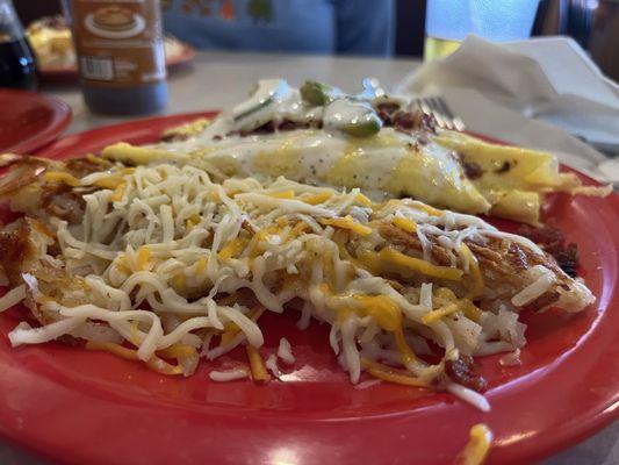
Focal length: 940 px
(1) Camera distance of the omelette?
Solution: 42.1 cm.
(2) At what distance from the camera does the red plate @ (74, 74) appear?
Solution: 66.3 cm.
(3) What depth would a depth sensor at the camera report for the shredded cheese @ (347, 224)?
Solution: 35.8 cm.
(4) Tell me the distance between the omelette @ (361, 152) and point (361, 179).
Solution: 1.2 cm.
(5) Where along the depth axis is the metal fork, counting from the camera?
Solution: 55.4 cm.
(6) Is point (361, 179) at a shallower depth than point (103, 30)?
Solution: Yes.
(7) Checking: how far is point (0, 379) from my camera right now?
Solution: 30.8 cm.
